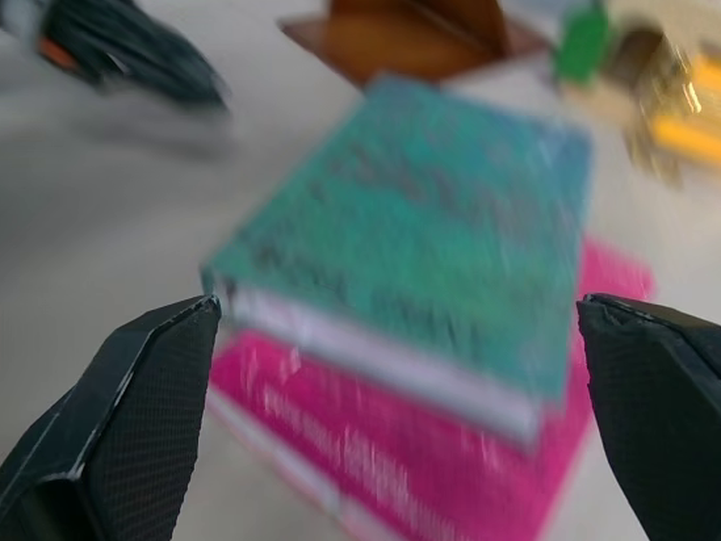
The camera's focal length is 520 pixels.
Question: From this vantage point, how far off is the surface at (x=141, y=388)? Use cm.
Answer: About 6.8cm.

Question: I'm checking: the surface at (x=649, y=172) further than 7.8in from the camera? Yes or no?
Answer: yes

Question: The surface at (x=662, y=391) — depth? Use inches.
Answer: Maybe 2.9in.

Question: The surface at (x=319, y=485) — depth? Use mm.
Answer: It's roughly 198mm from the lens.

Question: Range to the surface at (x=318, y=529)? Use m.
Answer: 0.192m.

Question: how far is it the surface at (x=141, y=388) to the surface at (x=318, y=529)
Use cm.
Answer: I get 14.8cm.

